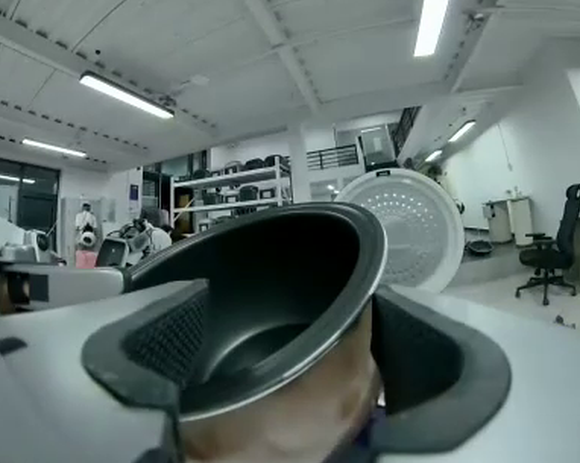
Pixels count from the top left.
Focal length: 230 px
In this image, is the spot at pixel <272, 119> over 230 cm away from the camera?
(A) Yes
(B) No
(A) Yes
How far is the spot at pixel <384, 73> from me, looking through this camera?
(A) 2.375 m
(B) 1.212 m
(A) 2.375 m
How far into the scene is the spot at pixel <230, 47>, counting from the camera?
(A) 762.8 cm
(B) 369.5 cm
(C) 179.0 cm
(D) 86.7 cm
(C) 179.0 cm
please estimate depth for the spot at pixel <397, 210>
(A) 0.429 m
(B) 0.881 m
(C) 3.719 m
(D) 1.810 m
(A) 0.429 m
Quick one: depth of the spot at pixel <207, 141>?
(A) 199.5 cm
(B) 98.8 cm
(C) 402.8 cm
(C) 402.8 cm
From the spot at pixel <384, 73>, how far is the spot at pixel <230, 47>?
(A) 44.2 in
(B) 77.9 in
(B) 77.9 in
